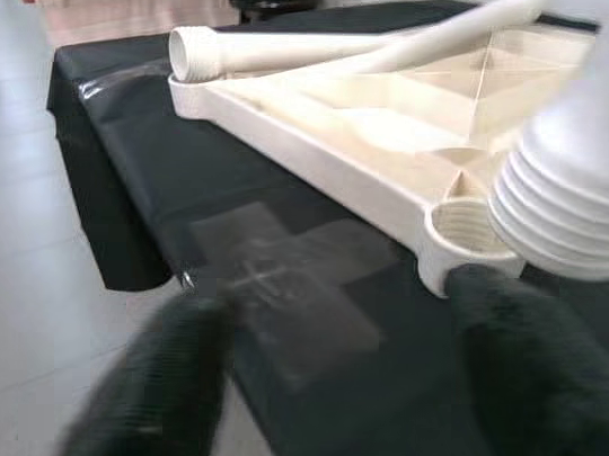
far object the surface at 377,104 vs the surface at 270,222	surface at 377,104
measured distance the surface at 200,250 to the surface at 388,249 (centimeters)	12.4
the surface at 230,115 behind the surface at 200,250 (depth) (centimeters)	12.4
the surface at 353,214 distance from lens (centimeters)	32.9
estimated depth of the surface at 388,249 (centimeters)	29.6
